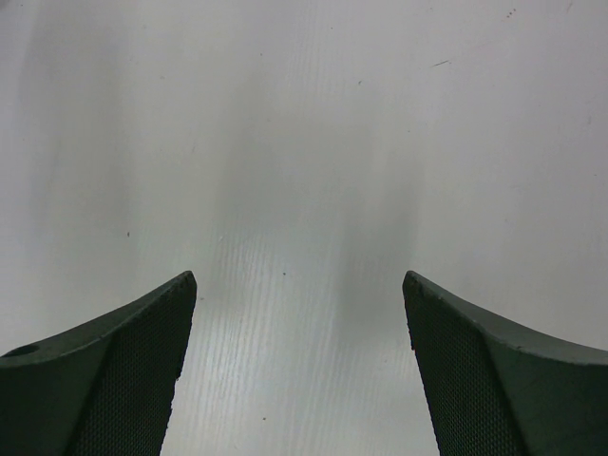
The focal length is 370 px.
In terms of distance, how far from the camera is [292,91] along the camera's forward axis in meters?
0.297

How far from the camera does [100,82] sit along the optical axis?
1.070 feet

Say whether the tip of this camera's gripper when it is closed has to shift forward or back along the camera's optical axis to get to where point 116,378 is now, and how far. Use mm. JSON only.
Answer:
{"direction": "back", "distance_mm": 64}

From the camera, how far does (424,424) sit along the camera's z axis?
0.248m

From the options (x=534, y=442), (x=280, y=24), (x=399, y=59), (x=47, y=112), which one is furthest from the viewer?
(x=47, y=112)

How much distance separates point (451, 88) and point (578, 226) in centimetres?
13.1

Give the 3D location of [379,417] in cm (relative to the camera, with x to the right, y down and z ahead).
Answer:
(5.3, 12.9, 25.3)

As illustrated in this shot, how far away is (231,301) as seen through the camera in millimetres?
280

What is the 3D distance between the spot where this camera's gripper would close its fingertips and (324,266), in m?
0.126

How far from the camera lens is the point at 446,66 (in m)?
0.280

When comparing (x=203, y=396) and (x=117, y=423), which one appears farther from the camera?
(x=203, y=396)

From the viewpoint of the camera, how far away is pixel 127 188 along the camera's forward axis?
12.09 inches

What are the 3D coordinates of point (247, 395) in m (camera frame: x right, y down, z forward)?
(-0.040, 0.121, 0.269)

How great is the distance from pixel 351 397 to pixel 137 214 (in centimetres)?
21.8

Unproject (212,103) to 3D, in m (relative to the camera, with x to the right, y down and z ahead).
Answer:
(-0.074, -0.104, 0.306)

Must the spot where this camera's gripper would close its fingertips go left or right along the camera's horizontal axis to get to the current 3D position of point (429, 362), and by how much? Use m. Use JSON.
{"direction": "right", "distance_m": 0.043}

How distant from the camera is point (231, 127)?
11.83 inches

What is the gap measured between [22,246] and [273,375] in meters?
0.242

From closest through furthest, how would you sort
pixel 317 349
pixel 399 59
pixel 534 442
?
pixel 534 442 → pixel 317 349 → pixel 399 59

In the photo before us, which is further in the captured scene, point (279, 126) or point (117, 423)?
point (279, 126)

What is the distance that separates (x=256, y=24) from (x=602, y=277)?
1.052 feet

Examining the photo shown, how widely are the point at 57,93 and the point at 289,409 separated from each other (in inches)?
13.21

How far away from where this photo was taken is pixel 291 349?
269mm

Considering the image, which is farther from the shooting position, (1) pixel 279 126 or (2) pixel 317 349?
(1) pixel 279 126

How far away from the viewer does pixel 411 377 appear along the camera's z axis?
9.98 inches

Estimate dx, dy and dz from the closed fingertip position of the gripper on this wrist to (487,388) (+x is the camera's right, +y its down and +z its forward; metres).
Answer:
(0.043, 0.014, -0.068)

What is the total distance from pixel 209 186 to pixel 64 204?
0.131 m
